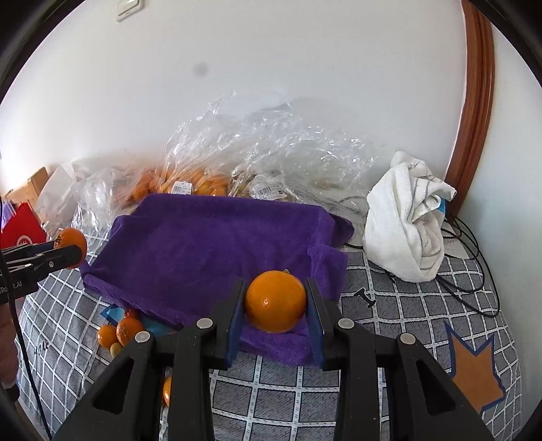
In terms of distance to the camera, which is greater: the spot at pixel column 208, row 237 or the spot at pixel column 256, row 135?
the spot at pixel column 256, row 135
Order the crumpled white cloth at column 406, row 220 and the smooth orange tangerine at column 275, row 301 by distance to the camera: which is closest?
the smooth orange tangerine
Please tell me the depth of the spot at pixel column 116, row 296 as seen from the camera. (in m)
about 0.202 m
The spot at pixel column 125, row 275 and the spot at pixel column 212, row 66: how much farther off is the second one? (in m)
about 0.061 m
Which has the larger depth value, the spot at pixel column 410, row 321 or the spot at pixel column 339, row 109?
the spot at pixel column 339, row 109
